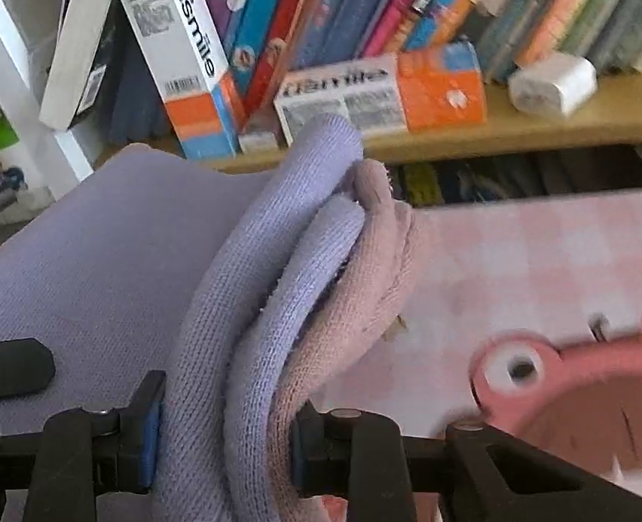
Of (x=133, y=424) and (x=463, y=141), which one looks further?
(x=463, y=141)

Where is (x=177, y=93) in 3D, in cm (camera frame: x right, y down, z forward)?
(-10.3, -12.4, 39.1)

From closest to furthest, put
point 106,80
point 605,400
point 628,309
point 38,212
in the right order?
point 605,400, point 628,309, point 106,80, point 38,212

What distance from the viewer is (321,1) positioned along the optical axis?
38.6 cm

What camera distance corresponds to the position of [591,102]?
0.354 meters

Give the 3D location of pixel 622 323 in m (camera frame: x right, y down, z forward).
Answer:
(0.158, 0.032, 0.262)

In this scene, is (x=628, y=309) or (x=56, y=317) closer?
(x=56, y=317)

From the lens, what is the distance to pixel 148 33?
0.360 m

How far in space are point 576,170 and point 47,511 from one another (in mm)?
517

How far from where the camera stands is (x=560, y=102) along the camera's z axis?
0.337 meters

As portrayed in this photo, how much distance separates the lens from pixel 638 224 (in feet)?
1.020

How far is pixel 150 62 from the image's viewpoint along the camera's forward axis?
37.5 centimetres

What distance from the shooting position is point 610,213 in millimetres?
325

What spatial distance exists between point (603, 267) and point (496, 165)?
231mm

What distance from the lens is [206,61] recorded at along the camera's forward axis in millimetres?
386

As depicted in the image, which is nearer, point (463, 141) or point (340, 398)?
point (340, 398)

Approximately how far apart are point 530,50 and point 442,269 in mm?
184

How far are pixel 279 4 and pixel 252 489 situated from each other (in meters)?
0.375

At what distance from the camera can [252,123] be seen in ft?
1.393

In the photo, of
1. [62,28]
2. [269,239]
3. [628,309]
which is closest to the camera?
[269,239]

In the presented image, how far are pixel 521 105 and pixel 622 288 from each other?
14.9 centimetres

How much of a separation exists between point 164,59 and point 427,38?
19.3 cm

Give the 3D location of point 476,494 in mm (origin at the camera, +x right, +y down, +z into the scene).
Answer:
(22, 32, 71)
